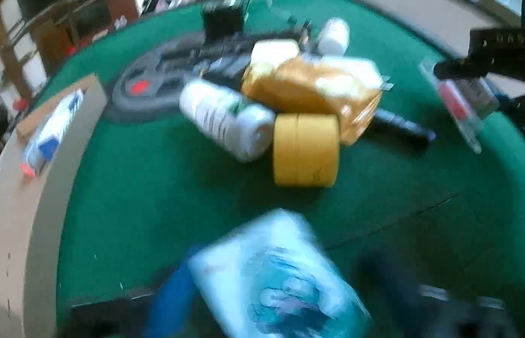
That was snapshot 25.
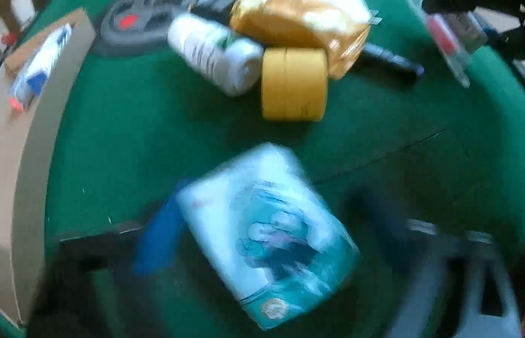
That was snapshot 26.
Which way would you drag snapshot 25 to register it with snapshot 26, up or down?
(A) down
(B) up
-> B
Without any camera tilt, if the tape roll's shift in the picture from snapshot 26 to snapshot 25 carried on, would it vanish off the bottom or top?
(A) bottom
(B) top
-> A
